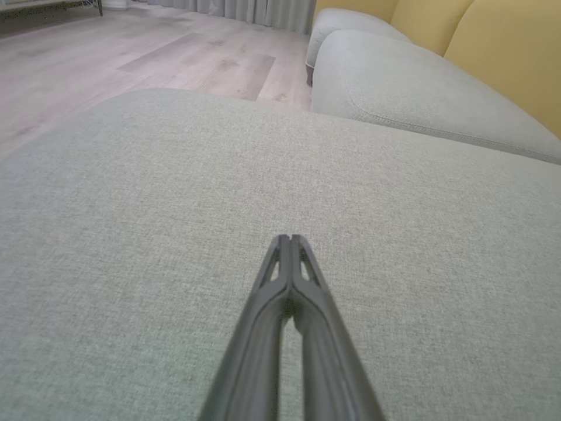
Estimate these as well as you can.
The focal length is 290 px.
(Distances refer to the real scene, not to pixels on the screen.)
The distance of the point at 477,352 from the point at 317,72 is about 132.7 centimetres.
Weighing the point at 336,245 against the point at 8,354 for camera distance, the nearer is the point at 8,354.
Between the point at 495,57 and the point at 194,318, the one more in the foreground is the point at 194,318.
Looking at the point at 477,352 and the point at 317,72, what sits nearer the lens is the point at 477,352.
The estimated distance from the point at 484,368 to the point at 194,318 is 16.2 centimetres.
